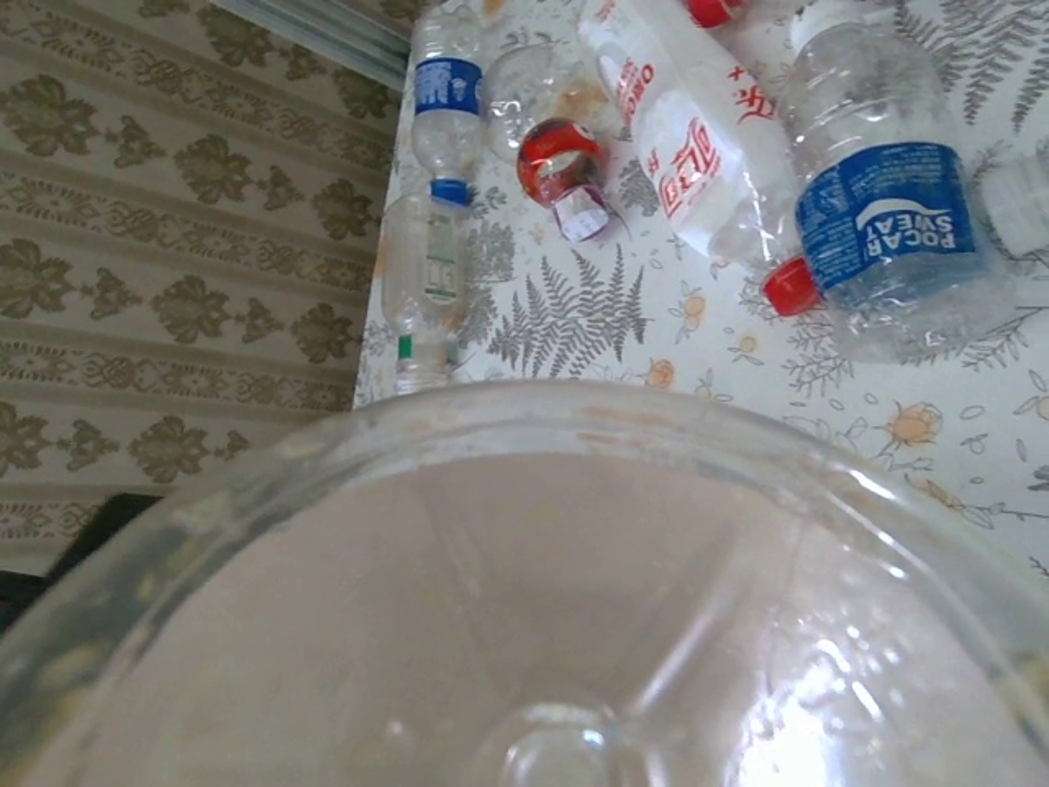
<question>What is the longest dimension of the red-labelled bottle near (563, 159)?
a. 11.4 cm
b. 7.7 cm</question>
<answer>b. 7.7 cm</answer>
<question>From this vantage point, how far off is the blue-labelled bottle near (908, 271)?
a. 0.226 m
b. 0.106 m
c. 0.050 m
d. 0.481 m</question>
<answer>a. 0.226 m</answer>
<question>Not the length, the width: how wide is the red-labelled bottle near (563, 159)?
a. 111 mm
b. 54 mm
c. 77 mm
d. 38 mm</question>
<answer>b. 54 mm</answer>
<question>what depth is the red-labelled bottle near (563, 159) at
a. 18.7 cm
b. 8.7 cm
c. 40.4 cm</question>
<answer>c. 40.4 cm</answer>
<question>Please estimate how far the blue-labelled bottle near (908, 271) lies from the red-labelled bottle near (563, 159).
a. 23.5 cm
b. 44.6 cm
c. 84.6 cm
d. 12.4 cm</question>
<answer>a. 23.5 cm</answer>
